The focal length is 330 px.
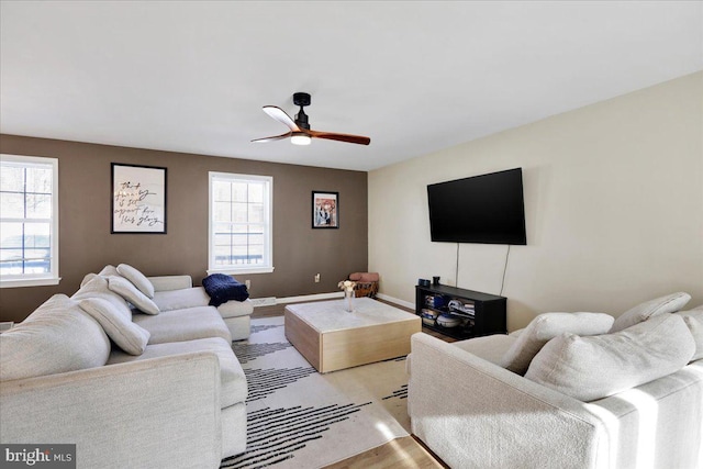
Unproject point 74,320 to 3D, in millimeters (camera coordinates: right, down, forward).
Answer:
(-1414, 437, 1669)

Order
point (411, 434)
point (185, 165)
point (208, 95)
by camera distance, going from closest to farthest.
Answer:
point (411, 434)
point (208, 95)
point (185, 165)

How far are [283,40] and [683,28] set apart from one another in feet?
7.83

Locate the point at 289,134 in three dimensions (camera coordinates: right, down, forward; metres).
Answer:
(-0.54, -0.87, 2.85)

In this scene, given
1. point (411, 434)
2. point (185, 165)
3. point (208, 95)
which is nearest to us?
point (411, 434)

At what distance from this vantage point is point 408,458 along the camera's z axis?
1795 millimetres

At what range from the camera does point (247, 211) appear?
18.1 ft

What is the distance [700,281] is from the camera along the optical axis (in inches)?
95.4

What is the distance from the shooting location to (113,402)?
137cm

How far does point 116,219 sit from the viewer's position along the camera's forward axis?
455 cm

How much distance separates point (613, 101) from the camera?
9.59 feet

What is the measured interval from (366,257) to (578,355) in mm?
5319

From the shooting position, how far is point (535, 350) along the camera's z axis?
1500 mm

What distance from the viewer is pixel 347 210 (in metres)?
6.30

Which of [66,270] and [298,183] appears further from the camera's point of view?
[298,183]

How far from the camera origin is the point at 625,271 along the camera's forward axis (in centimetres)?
285

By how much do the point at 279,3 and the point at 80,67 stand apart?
1.71 meters

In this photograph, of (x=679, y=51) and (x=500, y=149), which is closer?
(x=679, y=51)

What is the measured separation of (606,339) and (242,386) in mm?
1750

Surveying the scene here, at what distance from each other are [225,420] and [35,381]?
83cm

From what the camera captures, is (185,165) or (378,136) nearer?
(378,136)

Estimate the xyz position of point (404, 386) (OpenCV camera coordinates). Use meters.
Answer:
(0.42, 1.21, 2.61)

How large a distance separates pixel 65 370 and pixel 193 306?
217cm
